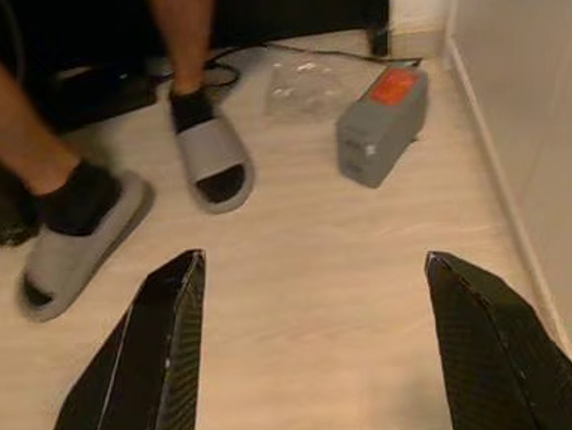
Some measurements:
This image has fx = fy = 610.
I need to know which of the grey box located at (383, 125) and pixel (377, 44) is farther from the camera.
pixel (377, 44)
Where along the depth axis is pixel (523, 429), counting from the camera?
about 7.6 cm
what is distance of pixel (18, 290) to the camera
about 91.3 cm
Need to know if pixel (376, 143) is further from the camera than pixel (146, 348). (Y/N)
Y
